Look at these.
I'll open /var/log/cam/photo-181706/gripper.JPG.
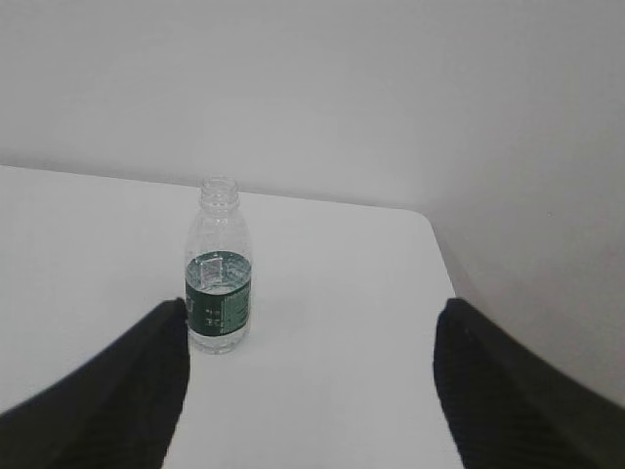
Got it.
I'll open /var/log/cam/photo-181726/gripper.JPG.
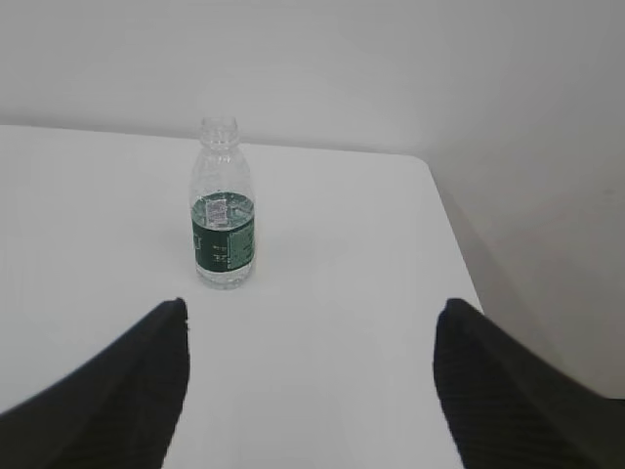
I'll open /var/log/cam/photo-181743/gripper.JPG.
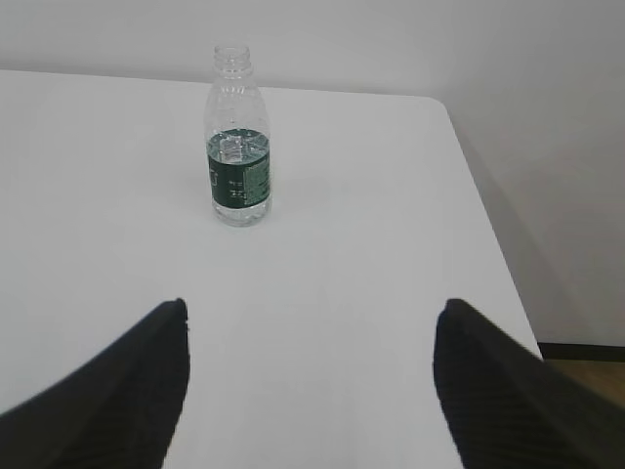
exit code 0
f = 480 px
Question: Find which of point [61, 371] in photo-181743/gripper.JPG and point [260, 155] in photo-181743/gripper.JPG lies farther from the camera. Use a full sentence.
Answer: Given point [61, 371] in photo-181743/gripper.JPG and point [260, 155] in photo-181743/gripper.JPG, the farther one from the lens is point [260, 155] in photo-181743/gripper.JPG.

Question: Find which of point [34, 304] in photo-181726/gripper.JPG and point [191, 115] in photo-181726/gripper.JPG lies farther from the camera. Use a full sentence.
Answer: Comparing point [191, 115] in photo-181726/gripper.JPG and point [34, 304] in photo-181726/gripper.JPG, the more distant object is point [191, 115] in photo-181726/gripper.JPG.

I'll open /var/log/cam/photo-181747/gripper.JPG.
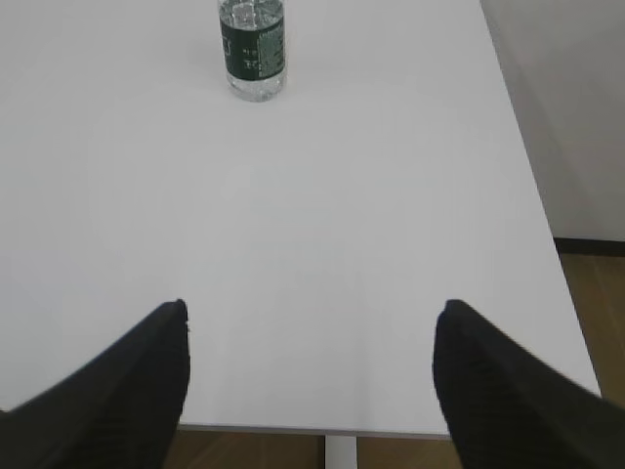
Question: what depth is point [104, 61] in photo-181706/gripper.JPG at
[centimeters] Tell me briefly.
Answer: The camera depth at point [104, 61] in photo-181706/gripper.JPG is 59.9 cm.

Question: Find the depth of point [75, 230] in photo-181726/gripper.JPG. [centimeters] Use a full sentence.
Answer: Looking through the camera, point [75, 230] in photo-181726/gripper.JPG is about 53.9 cm away.

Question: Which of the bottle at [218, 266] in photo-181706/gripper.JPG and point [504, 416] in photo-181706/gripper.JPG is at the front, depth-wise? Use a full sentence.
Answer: Weighing the bottle at [218, 266] in photo-181706/gripper.JPG against point [504, 416] in photo-181706/gripper.JPG for camera distance, the nearer is point [504, 416] in photo-181706/gripper.JPG.

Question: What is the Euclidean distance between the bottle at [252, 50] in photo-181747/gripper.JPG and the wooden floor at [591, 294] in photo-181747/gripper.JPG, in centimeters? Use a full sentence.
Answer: The distance from the bottle at [252, 50] in photo-181747/gripper.JPG to the wooden floor at [591, 294] in photo-181747/gripper.JPG is 114.8 cm.

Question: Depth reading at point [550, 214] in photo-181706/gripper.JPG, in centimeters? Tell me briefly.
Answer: Point [550, 214] in photo-181706/gripper.JPG is at a depth of 70.0 cm.

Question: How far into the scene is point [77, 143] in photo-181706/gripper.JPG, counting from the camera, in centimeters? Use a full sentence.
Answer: The picture puts point [77, 143] in photo-181706/gripper.JPG at a depth of 67.0 cm.

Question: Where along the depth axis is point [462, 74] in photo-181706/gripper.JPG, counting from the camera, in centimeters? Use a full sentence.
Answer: The camera sees point [462, 74] in photo-181706/gripper.JPG at a depth of 59.0 cm.

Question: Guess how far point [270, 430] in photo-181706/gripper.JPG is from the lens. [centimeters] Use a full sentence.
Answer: The picture puts point [270, 430] in photo-181706/gripper.JPG at a depth of 40.6 cm.

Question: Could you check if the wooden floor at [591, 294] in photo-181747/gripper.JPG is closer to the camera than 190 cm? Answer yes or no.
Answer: yes

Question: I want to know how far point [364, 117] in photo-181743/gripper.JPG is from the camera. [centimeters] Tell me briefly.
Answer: Point [364, 117] in photo-181743/gripper.JPG sits 67.2 cm from the camera.

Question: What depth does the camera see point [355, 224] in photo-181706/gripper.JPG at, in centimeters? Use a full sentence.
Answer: Relative to the camera, point [355, 224] in photo-181706/gripper.JPG sits at a depth of 67.3 cm.

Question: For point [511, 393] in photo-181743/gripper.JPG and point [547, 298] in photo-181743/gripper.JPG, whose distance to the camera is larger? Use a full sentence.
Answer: Between point [511, 393] in photo-181743/gripper.JPG and point [547, 298] in photo-181743/gripper.JPG, the greater distance from the camera belongs to point [547, 298] in photo-181743/gripper.JPG.

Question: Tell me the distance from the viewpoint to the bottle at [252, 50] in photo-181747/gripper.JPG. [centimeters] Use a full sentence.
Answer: Along the camera's viewing axis, the bottle at [252, 50] in photo-181747/gripper.JPG is 45.4 cm out.

